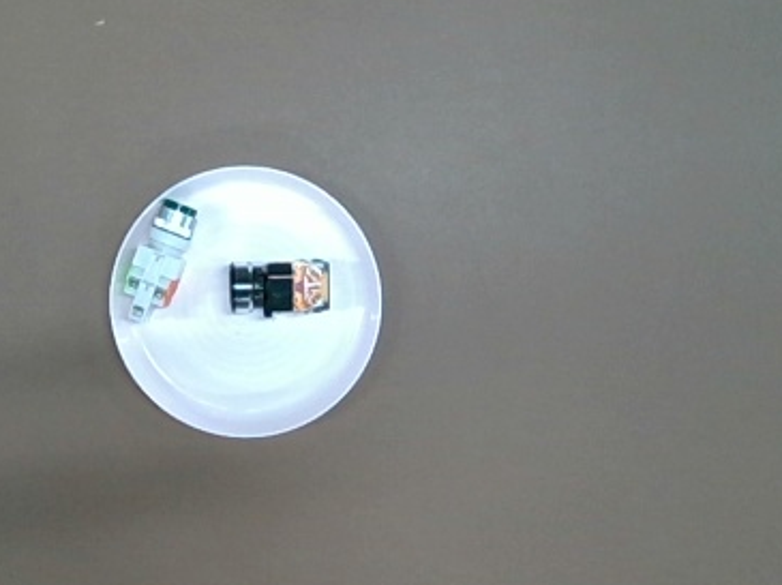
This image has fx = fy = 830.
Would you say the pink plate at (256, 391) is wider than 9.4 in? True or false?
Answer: false
